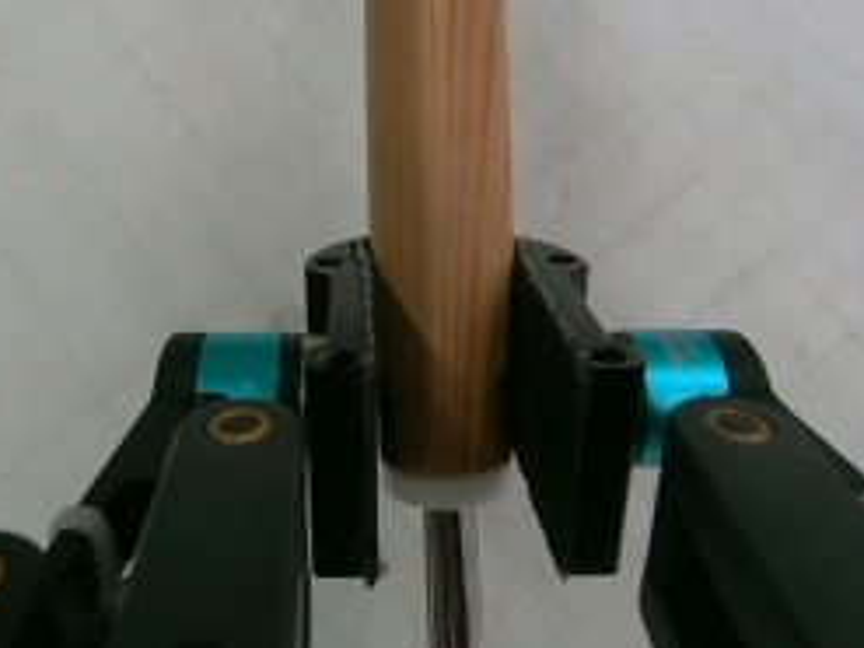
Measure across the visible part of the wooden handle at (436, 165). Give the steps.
Actual span ≈ 1.7 cm
Edges: (372, 167), (509, 163)
Apparent span = √((509 − 372)² + (167 − 163)²) = 137 px
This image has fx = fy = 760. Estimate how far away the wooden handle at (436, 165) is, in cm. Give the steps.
Distance = focal length × actual span / apparent span = 760 × 1.7 / 137 = 9.4 cm
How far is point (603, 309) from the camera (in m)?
0.142
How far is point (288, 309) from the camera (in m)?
0.150
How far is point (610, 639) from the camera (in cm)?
13.1
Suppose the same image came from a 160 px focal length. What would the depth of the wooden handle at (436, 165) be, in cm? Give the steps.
Distance = focal length × actual span / apparent span = 160 × 1.7 / 137 = 2.0 cm
